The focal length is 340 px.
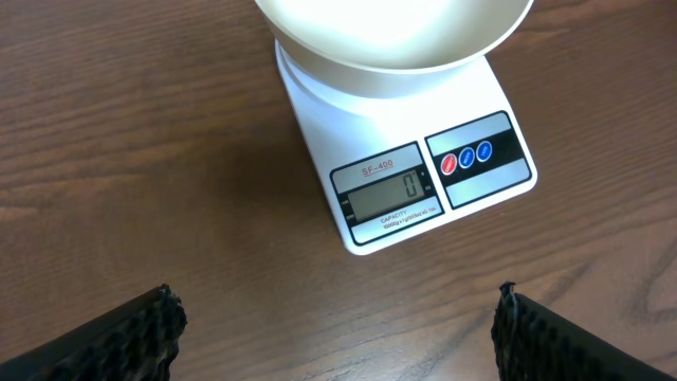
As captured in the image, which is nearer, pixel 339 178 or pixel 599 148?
pixel 339 178

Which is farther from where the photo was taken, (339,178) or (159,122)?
(159,122)

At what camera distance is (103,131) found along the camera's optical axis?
0.257 metres

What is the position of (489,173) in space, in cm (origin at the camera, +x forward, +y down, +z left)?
(24.7, -1.3, -10.7)

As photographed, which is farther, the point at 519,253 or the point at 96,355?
the point at 519,253

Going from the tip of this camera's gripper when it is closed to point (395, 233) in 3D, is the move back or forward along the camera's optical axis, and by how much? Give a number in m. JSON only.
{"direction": "forward", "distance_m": 0.141}

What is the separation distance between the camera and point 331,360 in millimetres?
229

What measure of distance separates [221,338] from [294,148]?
14.2cm

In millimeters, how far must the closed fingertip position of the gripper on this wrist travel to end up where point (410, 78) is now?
125

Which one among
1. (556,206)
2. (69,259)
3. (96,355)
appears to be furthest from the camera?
(556,206)

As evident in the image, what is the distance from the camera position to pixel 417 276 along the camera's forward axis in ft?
0.801

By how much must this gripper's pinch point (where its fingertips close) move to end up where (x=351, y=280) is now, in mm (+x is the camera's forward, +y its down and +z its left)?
(146, 29, -8)

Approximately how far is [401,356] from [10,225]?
287 millimetres

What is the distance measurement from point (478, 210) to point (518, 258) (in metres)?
0.049

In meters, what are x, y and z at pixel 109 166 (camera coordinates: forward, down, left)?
(0.252, -0.018, 0.171)

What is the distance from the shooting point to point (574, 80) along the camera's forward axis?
28.7cm

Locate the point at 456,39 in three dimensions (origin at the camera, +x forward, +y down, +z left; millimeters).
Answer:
(240, -106, -81)

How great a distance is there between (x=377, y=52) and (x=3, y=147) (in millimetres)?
281

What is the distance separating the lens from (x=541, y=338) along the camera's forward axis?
0.261 feet

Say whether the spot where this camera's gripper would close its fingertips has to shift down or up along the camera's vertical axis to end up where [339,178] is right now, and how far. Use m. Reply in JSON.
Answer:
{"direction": "up", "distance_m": 0.042}

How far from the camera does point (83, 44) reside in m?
0.273

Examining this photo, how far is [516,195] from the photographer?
0.248 m

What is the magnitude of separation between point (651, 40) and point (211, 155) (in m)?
0.388

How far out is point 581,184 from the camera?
10.48 inches

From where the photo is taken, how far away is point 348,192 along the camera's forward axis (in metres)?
0.237

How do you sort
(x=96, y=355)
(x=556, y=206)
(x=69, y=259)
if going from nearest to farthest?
(x=96, y=355), (x=69, y=259), (x=556, y=206)

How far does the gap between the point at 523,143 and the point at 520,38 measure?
0.353ft
